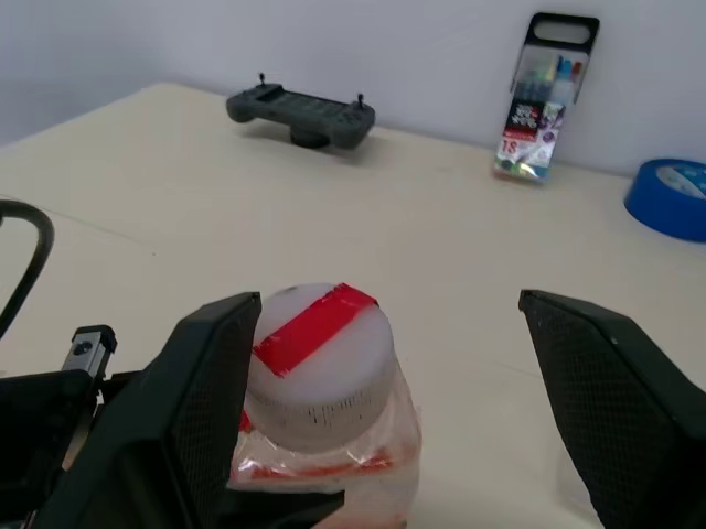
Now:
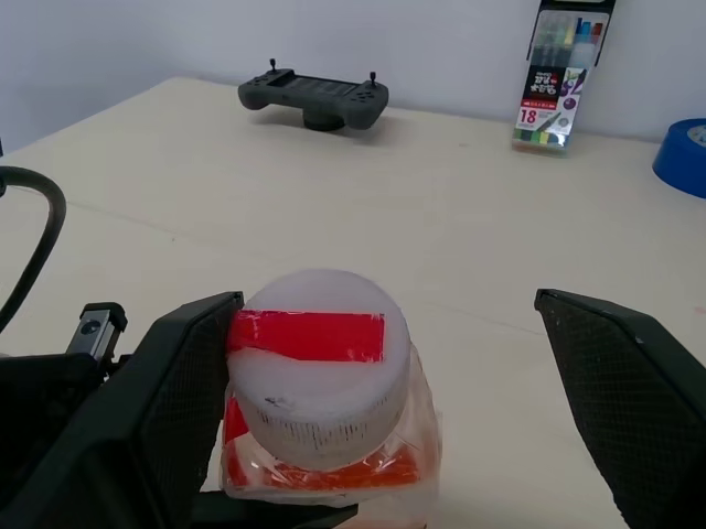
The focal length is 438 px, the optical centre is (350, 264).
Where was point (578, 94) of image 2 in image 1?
[557, 129]
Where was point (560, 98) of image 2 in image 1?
[540, 131]
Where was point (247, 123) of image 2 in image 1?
[232, 136]
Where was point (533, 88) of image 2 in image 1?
[515, 120]
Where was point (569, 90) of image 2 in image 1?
[549, 125]
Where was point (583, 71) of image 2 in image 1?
[562, 107]
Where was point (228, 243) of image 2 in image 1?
[210, 261]
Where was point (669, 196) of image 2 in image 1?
[638, 233]
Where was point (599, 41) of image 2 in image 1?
[578, 80]
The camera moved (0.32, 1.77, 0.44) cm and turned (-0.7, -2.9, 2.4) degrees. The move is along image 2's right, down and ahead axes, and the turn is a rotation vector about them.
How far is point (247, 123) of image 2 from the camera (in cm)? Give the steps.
Same point in image 1: (232, 136)
Lens distortion: small
Corrected for the turn = (232, 136) rotated by (0.7, 2.9, -2.4) degrees = (250, 136)
Parallax in y = 136 - 123 = 13 px
Pixels from centre = 136 - 264 = -128 px
Depth = (focal length · move down - pixels from centre · move ahead) / parallax = (438 · 1.77 - (-128) · 0.44) / 13 = (775.26 - (-56.32)) / 13 = 831.58 / 13 = 64.0 cm
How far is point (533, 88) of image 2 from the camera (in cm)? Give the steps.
Same point in image 1: (515, 120)
Lens distortion: small
Corrected for the turn = (515, 120) rotated by (0.7, 2.9, -2.4) degrees = (535, 104)
Parallax in y = 104 - 88 = 16 px
Pixels from centre = 104 - 264 = -160 px
Depth = (focal length · move down - pixels from centre · move ahead) / parallax = (438 · 1.77 - (-160) · 0.44) / 16 = (775.26 - (-70.4)) / 16 = 845.66 / 16 = 52.9 cm
